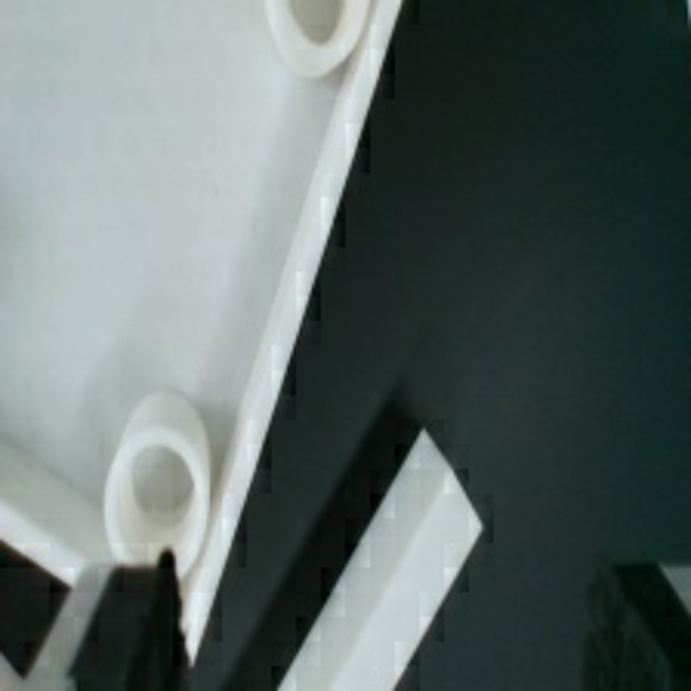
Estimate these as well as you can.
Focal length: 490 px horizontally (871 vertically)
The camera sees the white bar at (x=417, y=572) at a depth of 0.19 metres.
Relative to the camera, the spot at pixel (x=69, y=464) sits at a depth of 0.18 metres.
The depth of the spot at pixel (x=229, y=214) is 0.18 metres.
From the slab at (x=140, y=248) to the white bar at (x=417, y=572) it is 0.13 metres.
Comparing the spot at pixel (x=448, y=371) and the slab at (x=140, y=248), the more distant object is the spot at pixel (x=448, y=371).
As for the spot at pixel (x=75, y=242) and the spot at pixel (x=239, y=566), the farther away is the spot at pixel (x=239, y=566).
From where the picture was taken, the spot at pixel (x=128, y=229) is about 0.18 metres away.
